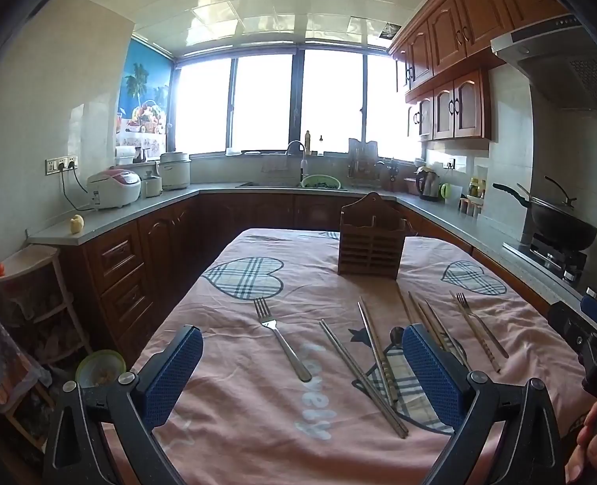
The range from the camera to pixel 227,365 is twelve inches.
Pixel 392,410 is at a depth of nine inches.
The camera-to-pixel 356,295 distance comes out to nineteen inches.
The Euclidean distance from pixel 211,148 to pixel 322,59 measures sixty-two inches.
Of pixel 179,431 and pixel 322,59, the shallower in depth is pixel 179,431.
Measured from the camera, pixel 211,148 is ninety-nine inches away.
